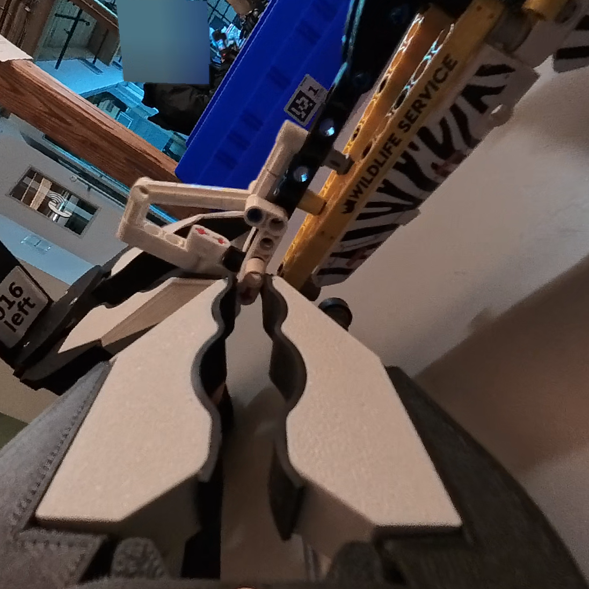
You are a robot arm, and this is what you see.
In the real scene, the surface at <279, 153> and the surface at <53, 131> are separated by 1.96 meters, point to point.
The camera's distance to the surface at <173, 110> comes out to 2.10 meters.
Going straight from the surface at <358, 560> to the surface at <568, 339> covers 0.10 meters.
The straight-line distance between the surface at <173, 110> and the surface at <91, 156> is 0.52 meters.
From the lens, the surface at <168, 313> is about 0.16 meters away.
